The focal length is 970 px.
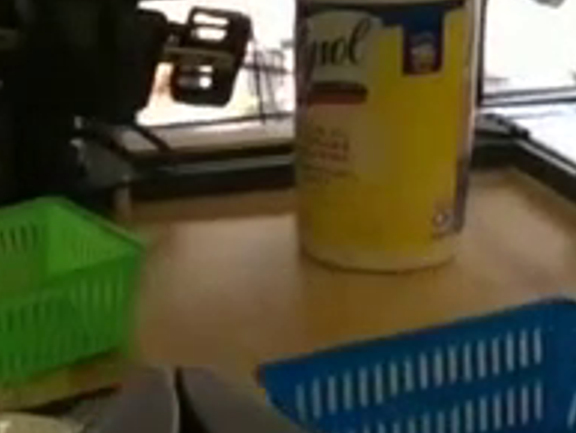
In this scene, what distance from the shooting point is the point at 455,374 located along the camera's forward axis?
414mm

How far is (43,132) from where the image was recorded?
2.202 feet

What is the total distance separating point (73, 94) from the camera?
0.49 m

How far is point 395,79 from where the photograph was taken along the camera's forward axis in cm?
56.2

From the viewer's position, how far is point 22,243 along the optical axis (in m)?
0.57

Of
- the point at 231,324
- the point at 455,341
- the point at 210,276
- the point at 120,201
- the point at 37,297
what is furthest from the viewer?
the point at 120,201

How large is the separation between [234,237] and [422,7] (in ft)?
0.65

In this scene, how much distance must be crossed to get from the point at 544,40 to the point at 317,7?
3.23 m

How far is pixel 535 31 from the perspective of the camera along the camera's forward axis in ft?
11.89

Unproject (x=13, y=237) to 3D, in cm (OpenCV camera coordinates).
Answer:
(-16.5, 1.3, 56.6)

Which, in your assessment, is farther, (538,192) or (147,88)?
(538,192)

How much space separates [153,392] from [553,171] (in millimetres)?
680

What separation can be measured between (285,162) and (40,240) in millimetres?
243

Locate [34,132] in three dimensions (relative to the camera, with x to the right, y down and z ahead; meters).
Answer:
(-0.180, -0.060, 0.670)

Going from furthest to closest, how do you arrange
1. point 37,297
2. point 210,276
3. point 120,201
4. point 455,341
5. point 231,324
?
point 120,201 → point 210,276 → point 231,324 → point 37,297 → point 455,341

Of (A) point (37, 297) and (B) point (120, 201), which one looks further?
(B) point (120, 201)

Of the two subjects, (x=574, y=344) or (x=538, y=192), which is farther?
(x=538, y=192)

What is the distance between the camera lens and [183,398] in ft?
0.30

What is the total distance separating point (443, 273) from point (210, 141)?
272 millimetres

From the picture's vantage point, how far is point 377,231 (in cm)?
59.3

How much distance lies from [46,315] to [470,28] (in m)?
0.28

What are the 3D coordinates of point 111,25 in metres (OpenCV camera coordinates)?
(-0.091, -0.098, 0.494)

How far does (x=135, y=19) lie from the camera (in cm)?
50.3
